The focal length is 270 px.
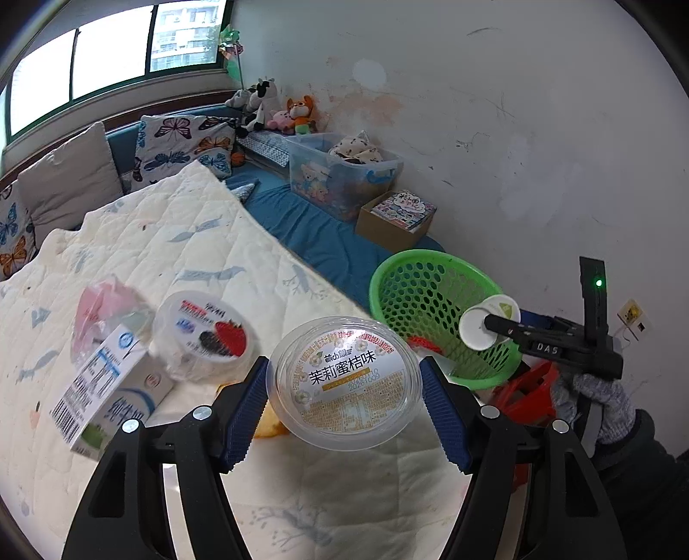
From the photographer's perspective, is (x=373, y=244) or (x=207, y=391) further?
(x=373, y=244)

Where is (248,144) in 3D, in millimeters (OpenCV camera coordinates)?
(-543, -854, 1279)

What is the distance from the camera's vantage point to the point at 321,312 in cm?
28.3

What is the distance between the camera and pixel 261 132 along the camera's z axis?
1239mm

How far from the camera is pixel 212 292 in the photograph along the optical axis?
10.76 inches

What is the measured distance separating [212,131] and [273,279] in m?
1.372

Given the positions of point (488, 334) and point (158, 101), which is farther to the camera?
point (158, 101)

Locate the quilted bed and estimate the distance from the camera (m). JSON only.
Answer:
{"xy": [194, 241], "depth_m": 0.328}

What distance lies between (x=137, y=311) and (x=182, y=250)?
0.130 meters

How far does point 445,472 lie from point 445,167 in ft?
3.223

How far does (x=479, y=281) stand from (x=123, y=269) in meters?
0.585

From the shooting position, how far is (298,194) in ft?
3.611

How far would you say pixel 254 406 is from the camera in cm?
8.8

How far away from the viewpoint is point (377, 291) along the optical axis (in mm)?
369

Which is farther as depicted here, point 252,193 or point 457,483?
point 252,193

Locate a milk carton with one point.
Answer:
[108, 396]

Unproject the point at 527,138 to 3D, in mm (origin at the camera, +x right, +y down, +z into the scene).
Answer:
(599, -502, 597)

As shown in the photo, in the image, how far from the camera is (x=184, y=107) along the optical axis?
1221 mm

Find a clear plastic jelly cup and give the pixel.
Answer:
(345,381)

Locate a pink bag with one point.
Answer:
[101, 306]

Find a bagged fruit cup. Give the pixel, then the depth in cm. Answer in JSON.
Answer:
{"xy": [203, 332], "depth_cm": 18.9}

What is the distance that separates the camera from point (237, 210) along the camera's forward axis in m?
0.393

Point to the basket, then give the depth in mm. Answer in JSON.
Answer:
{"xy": [414, 293], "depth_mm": 515}
